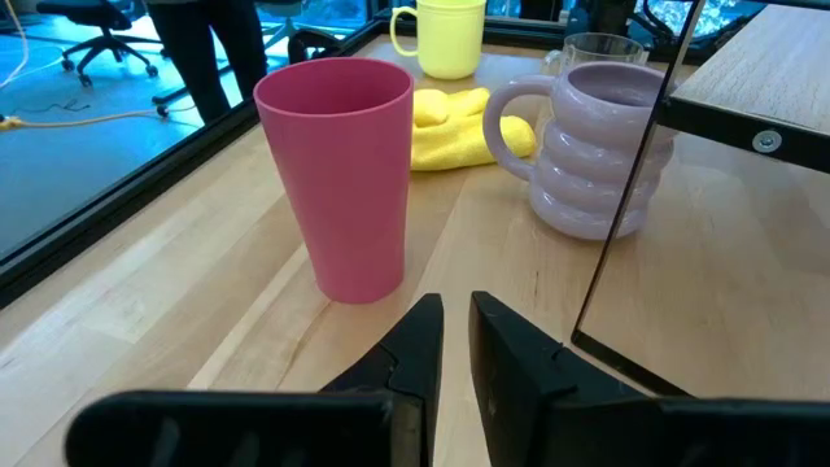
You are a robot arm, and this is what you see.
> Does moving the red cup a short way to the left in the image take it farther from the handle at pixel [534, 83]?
yes
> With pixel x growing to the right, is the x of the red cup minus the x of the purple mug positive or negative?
negative
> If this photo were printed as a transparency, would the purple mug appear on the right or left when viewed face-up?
right
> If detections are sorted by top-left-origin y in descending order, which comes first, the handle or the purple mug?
the purple mug
